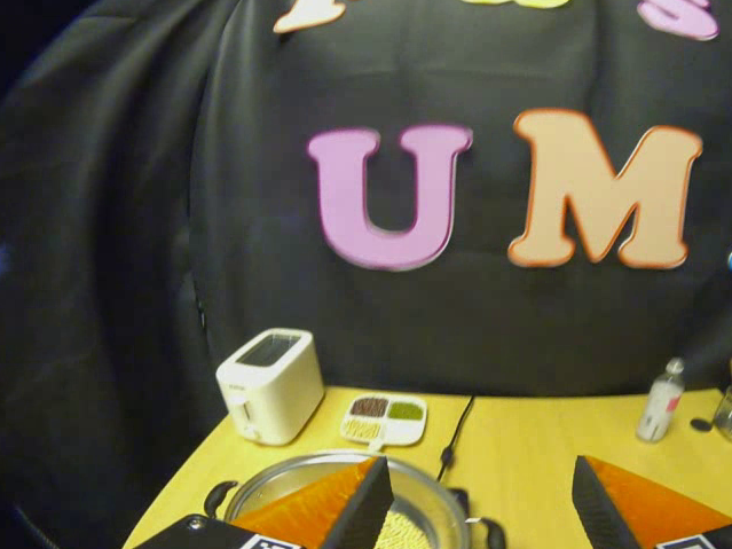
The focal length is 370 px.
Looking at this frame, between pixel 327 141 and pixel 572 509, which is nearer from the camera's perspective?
pixel 572 509

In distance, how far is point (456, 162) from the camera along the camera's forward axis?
58.8 cm

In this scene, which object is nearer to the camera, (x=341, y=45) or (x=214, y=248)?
(x=341, y=45)

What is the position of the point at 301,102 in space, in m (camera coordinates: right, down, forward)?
(-0.159, -0.392, 0.673)

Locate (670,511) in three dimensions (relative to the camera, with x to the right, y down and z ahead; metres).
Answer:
(0.081, 0.079, 0.056)

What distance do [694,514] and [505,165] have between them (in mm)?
601

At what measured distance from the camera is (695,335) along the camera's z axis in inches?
19.66

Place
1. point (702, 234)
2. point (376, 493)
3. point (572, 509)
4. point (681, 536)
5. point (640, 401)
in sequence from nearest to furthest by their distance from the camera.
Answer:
point (681, 536) → point (376, 493) → point (572, 509) → point (702, 234) → point (640, 401)

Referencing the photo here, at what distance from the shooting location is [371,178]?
654 millimetres

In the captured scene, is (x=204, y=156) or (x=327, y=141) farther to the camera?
(x=204, y=156)

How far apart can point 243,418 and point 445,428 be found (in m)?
0.367

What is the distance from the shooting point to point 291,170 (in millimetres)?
712

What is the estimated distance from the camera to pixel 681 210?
17.96 inches

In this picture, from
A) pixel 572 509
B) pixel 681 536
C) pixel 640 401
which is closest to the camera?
pixel 681 536

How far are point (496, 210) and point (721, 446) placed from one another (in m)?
0.655

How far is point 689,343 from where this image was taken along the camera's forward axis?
508mm

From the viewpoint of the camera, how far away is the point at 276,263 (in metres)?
0.769

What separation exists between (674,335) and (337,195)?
2.407ft

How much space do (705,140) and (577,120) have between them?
26.2 cm

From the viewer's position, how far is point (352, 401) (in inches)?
28.63

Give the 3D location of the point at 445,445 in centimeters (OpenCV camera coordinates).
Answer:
(12.0, 33.3, 55.8)

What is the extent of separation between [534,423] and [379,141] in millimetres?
664

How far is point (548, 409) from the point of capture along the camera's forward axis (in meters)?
0.616
